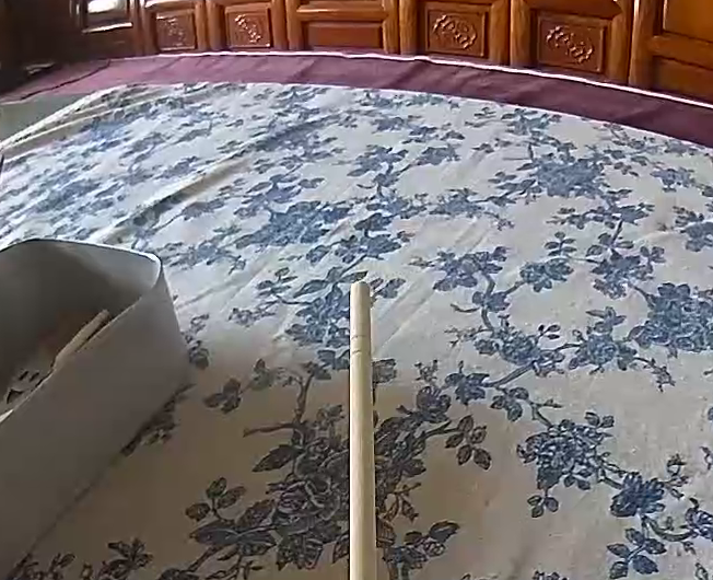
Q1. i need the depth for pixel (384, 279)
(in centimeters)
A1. 35.3 centimeters

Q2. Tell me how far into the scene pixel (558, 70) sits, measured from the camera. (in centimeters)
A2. 116.1 centimeters

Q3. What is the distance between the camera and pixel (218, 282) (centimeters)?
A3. 36.5 centimeters

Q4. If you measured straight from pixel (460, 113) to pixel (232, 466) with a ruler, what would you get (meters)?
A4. 0.426 meters

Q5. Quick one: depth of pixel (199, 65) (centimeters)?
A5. 137.8 centimeters

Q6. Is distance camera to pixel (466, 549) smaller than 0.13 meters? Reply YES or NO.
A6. NO

